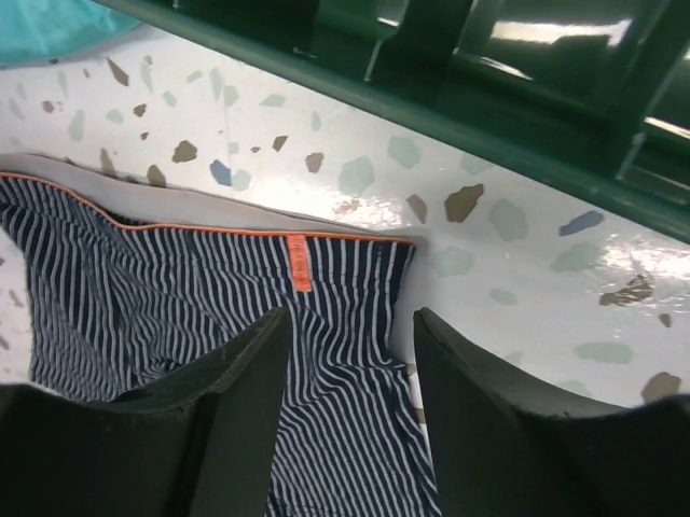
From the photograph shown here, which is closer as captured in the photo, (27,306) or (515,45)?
(515,45)

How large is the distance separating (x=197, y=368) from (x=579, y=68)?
15.2 centimetres

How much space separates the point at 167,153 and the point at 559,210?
0.20 m

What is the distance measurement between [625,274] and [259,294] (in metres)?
0.18

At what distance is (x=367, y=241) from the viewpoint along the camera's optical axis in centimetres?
19.8

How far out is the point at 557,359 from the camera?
0.19 m

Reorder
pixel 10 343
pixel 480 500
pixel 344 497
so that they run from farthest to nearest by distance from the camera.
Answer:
pixel 10 343, pixel 344 497, pixel 480 500

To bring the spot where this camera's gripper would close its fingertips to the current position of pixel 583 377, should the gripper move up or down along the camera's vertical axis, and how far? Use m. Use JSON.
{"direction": "down", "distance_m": 0.032}

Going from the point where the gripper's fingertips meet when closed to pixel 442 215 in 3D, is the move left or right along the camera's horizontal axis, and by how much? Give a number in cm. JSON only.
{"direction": "right", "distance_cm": 4.0}

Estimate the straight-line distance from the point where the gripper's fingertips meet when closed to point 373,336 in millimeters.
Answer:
69

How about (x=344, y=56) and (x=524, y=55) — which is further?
(x=524, y=55)

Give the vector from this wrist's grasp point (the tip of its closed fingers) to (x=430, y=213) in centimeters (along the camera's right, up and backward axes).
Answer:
(3.5, 4.1, -3.8)

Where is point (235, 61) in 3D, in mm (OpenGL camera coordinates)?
(-56, 96, -199)

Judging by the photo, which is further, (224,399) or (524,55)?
(524,55)

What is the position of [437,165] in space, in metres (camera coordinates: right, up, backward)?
(0.035, 0.042, -0.178)

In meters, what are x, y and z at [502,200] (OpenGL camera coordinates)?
(0.061, 0.026, -0.173)

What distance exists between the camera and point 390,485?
0.26 meters

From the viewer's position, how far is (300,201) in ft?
0.70

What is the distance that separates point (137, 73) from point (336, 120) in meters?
0.12

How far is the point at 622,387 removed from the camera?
0.18 meters

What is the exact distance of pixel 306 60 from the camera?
9.9 cm

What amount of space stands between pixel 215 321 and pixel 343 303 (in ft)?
0.33

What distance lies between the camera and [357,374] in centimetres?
23.1

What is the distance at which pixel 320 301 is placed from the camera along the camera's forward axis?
22.0 cm

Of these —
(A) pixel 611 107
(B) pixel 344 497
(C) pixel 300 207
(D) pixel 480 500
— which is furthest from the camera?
(B) pixel 344 497

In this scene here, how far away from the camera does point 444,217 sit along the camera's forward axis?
18.5cm

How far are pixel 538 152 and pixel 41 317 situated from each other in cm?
42.1
